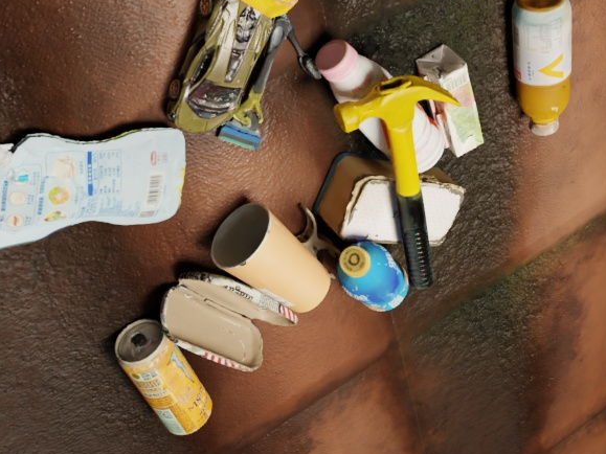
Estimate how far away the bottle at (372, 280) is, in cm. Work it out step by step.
Endpoints: (348, 245), (394, 308)
Real size ≈ 8.8 cm
Size in the image = sqrt((394 - 348)^2 + (308 - 245)^2) = 78 px
Focal length ≈ 960 px
Depth = focal length * real size / size in the image = 960 * 8.8 / 78 = 108.3 cm
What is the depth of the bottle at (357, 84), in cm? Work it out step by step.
Endpoints: (321, 47), (435, 165)
Real size ≈ 17.5 cm
Size in the image = sqrt((435 - 321)^2 + (165 - 47)^2) = 164 px
Depth = focal length * real size / size in the image = 960 * 17.5 / 164 = 102.4 cm
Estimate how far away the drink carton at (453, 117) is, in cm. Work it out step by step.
Endpoints: (434, 48), (472, 150)
Real size ≈ 12.4 cm
Size in the image = sqrt((472 - 434)^2 + (150 - 48)^2) = 109 px
Depth = focal length * real size / size in the image = 960 * 12.4 / 109 = 109.2 cm
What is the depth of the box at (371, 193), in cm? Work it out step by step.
Endpoints: (319, 191), (456, 216)
Real size ≈ 16.1 cm
Size in the image = sqrt((456 - 319)^2 + (216 - 191)^2) = 139 px
Depth = focal length * real size / size in the image = 960 * 16.1 / 139 = 111.2 cm
